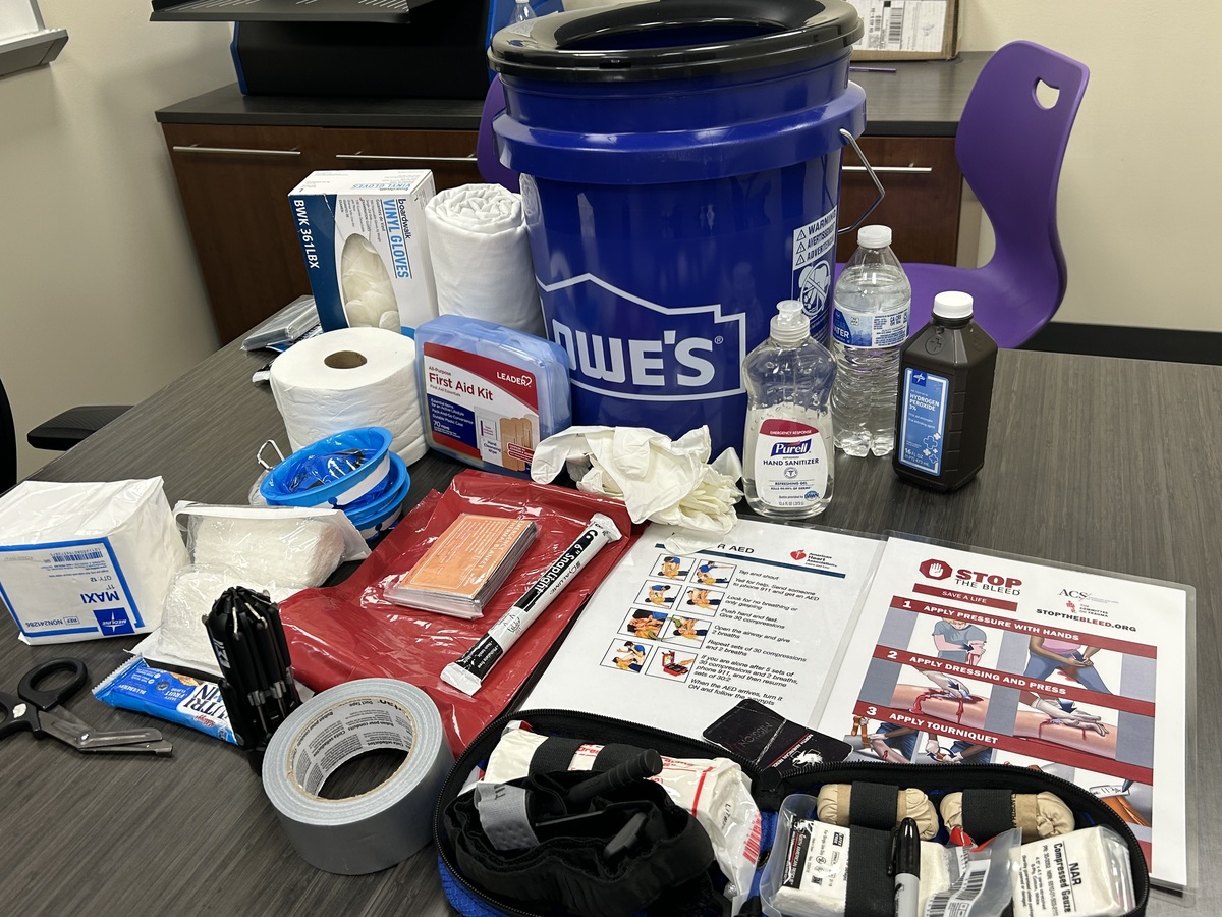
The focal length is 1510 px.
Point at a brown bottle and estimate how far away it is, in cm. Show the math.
Location: (945, 397)
Edge pixels: (933, 488), (957, 292)
Size in the image = √((957 - 933)² + (488 - 292)²) = 197 px
True size ≈ 16.4 cm
Distance = focal length · true size / size in the image = 1510 · 16.4 / 197 = 125.7 cm
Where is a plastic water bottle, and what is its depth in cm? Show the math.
Location: (868, 343)
Edge pixels: (863, 453), (875, 226)
Size in the image = √((875 - 863)² + (453 - 226)²) = 227 px
True size ≈ 20.4 cm
Distance = focal length · true size / size in the image = 1510 · 20.4 / 227 = 135.7 cm
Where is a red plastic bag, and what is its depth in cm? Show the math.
Location: (434, 637)
Edge pixels: (297, 677), (627, 513)
Size in the image = √((627 - 297)² + (677 - 513)²) = 369 px
True size ≈ 28.9 cm
Distance = focal length · true size / size in the image = 1510 · 28.9 / 369 = 118.3 cm
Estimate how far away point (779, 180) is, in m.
1.234
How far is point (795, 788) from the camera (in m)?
1.013
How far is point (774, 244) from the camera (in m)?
1.260
